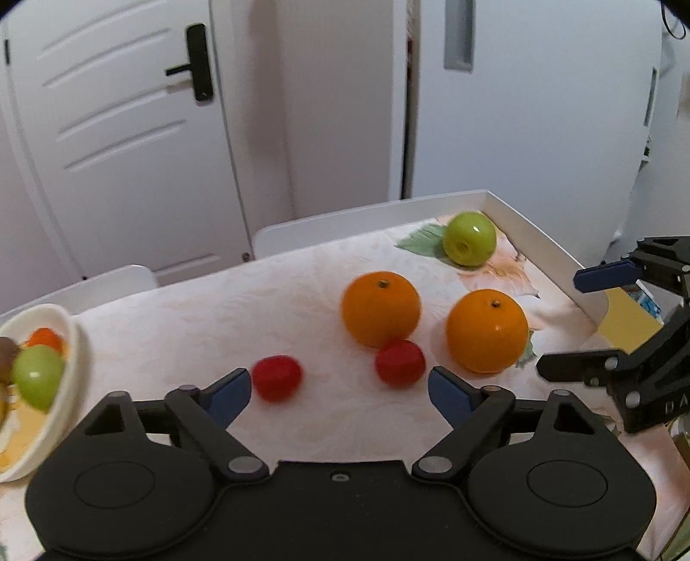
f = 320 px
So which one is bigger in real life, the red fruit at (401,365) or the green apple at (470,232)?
The green apple.
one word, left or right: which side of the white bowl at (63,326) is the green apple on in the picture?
Right.
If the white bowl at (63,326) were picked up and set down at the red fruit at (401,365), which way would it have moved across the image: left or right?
Right.
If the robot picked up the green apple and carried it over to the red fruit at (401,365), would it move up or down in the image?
Down.
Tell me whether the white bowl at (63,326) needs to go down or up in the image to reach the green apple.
Up.
